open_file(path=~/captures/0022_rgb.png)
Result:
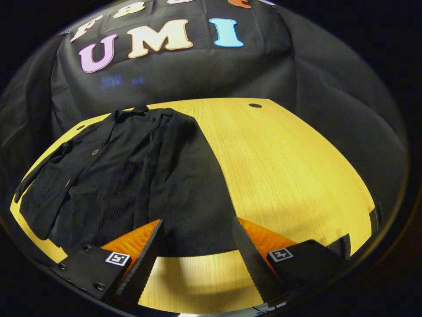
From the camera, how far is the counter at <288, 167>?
22.6 centimetres

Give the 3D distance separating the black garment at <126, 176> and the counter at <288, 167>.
27.0 centimetres

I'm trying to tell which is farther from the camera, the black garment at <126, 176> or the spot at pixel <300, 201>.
The black garment at <126, 176>

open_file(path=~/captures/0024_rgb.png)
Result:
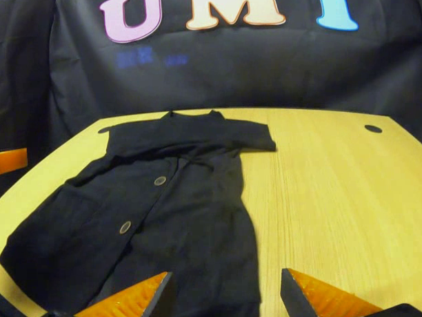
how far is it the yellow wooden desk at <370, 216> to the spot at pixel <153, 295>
29.2 centimetres

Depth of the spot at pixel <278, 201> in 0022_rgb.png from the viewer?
17.2 centimetres

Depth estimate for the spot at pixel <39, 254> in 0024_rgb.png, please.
23.2 centimetres

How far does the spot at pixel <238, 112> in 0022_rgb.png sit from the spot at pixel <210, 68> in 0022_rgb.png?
43.7 centimetres

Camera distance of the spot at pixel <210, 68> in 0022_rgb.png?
63.6 centimetres

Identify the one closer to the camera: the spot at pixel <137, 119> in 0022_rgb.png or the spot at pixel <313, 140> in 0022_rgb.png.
The spot at pixel <313, 140> in 0022_rgb.png

